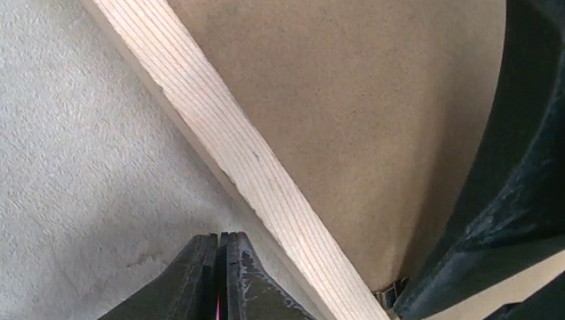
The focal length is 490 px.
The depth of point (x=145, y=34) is 4.5 inches.
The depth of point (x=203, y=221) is 5.9 inches.
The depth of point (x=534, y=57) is 4.2 inches.
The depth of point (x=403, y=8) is 6.3 inches.
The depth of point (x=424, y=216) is 7.0 inches.
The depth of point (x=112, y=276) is 5.6 inches.
